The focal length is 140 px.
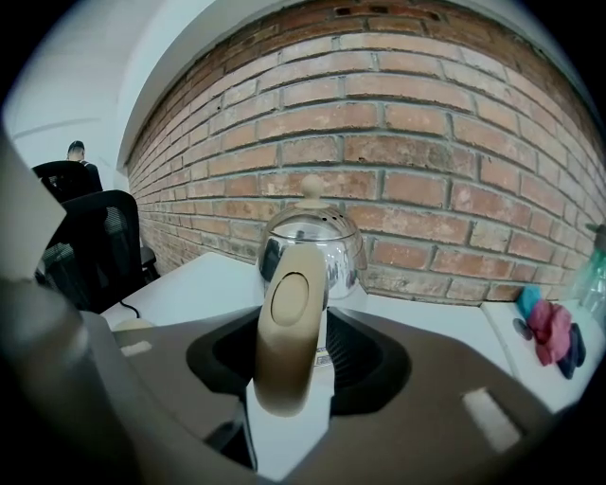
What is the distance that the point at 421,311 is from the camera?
213mm

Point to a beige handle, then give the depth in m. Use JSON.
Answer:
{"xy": [289, 323], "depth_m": 0.072}

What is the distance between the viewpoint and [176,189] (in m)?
0.467

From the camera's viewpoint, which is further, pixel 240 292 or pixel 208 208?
pixel 208 208

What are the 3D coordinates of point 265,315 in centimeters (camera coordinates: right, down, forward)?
(-2.1, 4.7, 7.7)

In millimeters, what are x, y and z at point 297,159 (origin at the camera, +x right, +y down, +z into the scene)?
(-8, -146, 256)

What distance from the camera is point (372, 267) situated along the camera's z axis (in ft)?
0.875

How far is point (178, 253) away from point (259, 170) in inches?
28.17

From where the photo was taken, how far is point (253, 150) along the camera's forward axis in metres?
0.284

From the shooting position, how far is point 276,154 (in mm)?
269

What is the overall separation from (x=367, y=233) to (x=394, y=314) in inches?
6.40

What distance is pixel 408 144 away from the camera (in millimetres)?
176

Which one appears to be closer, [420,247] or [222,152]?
[420,247]

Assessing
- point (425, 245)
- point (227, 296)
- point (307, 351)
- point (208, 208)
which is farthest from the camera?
point (208, 208)

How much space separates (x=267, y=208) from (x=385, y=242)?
25.6 cm

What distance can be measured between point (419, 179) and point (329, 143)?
0.165 meters

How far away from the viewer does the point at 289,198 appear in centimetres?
28.9

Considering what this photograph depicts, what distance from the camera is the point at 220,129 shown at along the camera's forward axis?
298mm
